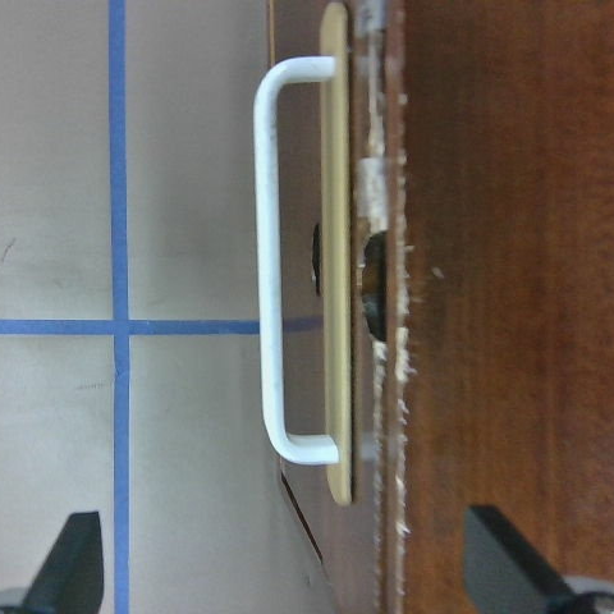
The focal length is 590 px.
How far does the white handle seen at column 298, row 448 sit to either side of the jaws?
Right 1.5 centimetres
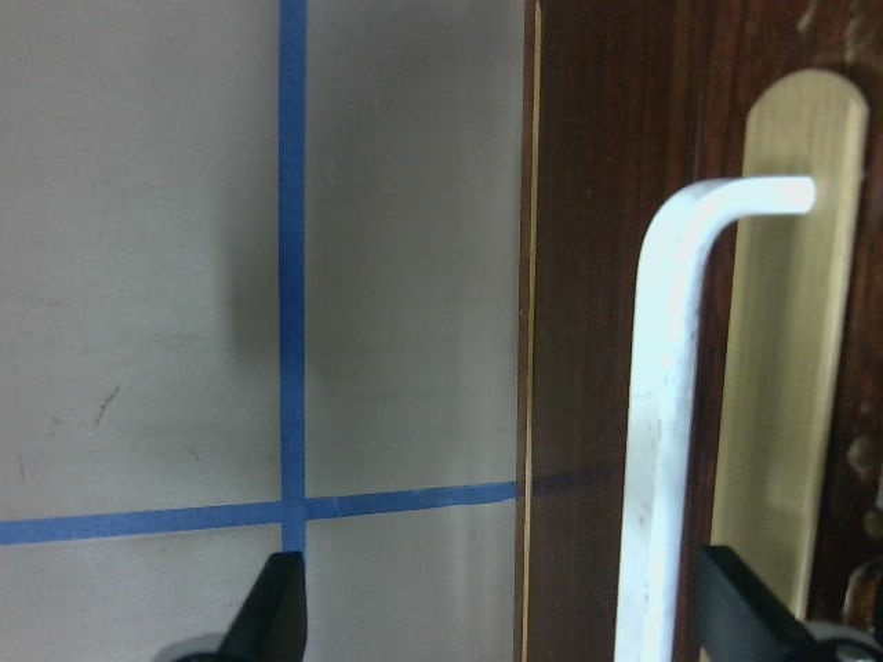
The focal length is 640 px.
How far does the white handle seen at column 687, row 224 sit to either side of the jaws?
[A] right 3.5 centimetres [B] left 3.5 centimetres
[A] right 3.5 centimetres
